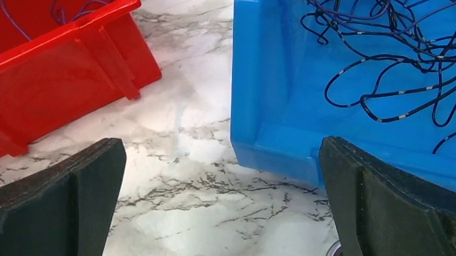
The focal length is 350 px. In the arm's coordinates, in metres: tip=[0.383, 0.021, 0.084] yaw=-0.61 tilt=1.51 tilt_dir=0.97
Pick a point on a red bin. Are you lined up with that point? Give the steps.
Red bin: pixel (55, 72)
Where the gripper would land if lowered straight down: (243, 204)
Offset right in the image ≈ -0.107 m
Offset up in the image ≈ 0.068 m
Image right, in the arm's axes = (cos(yaw), sin(yaw)) = (cos(-0.61), sin(-0.61)) = (0.820, -0.573)
Image up, in the arm's axes = (-sin(yaw), cos(yaw)) = (0.573, 0.820)
Move = offset right × image right + offset up × image up = -0.107 × (0.820, -0.573) + 0.068 × (0.573, 0.820) = (-0.049, 0.117) m
Target = tip + move = (0.383, 0.021) + (-0.049, 0.117) = (0.334, 0.138) m
Length of the move = √((-0.049)² + 0.117²) = 0.127 m
Lined up (within 0.02 m)? 0.127 ≥ 0.02, so no
